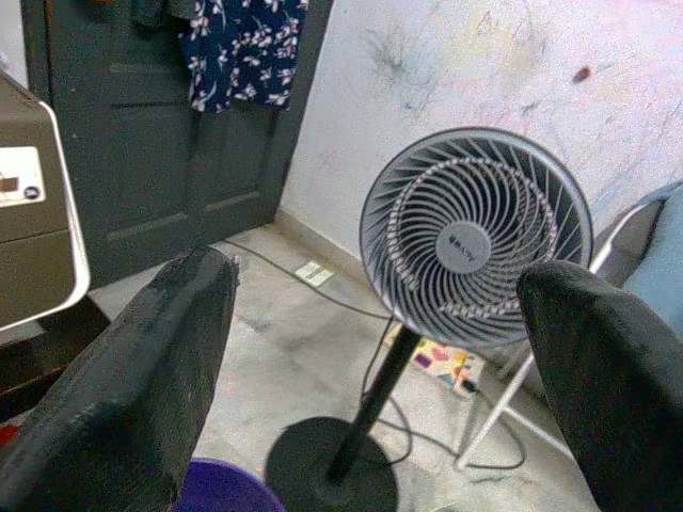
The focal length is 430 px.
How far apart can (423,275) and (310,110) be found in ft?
3.452

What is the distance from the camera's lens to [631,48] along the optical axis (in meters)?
0.979

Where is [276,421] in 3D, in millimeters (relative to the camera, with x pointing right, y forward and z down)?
(-144, 993, 386)

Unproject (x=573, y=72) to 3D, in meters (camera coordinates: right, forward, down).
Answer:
(0.563, 1.048, -0.436)

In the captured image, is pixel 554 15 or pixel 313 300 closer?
pixel 554 15

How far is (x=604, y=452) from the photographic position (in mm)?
72

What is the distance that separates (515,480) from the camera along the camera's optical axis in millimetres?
1055

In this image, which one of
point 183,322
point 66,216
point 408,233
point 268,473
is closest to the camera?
point 183,322

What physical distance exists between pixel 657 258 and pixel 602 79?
434 millimetres

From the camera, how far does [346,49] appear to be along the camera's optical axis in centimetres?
132.6

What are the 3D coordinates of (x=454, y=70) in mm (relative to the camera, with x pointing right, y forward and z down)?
(311, 1186, -495)

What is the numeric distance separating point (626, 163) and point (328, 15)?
3.037 feet

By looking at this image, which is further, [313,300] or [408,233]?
[313,300]

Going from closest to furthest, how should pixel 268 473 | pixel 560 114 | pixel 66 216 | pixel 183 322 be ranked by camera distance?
pixel 183 322, pixel 66 216, pixel 268 473, pixel 560 114

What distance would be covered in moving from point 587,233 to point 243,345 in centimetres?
89.0

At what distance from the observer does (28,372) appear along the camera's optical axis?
480 millimetres

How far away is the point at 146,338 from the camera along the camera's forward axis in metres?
0.063

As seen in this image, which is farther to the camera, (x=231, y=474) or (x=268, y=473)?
(x=268, y=473)

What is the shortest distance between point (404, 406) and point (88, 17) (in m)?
1.099

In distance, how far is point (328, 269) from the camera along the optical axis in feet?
4.992

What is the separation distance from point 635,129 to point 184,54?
103.3cm

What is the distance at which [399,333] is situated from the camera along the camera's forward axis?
0.730 m

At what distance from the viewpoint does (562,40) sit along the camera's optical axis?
1.039 meters
